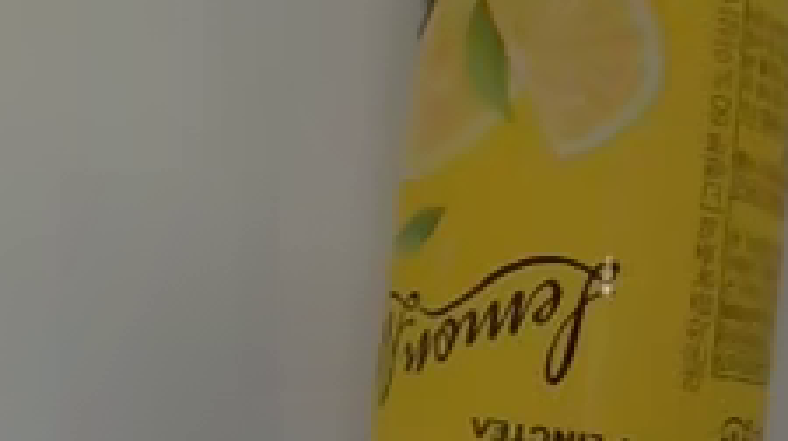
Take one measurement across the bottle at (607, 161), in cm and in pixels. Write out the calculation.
Actual size ≈ 6.0 cm
Opposite edges: (407, 139), (786, 181)
Size in pixels = √((786 − 407)² + (181 − 139)²) = 381 px
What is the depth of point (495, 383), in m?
0.198
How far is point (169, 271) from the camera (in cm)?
27.7
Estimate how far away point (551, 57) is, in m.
0.205
